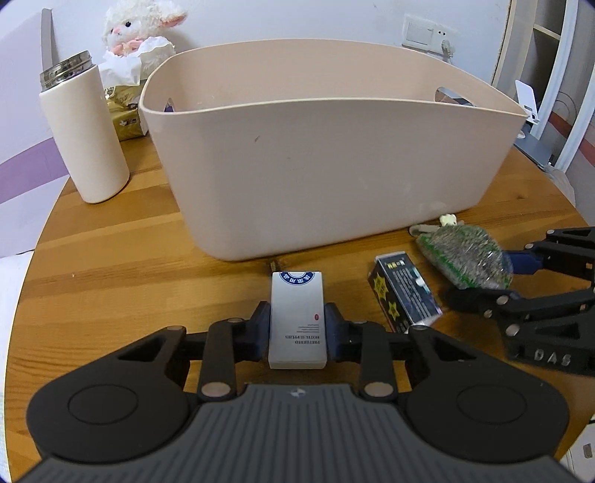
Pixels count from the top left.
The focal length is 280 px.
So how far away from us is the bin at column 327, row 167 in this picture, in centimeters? About 13.6 cm from the camera.
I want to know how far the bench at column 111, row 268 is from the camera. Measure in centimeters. I'd say 18.7 cm.
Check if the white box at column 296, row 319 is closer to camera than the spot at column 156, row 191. Yes
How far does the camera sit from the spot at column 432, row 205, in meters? I'd say 0.197 m.
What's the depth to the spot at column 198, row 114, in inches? About 3.8 in from the camera.
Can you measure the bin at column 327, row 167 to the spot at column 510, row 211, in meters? That's roughly 0.257 m.
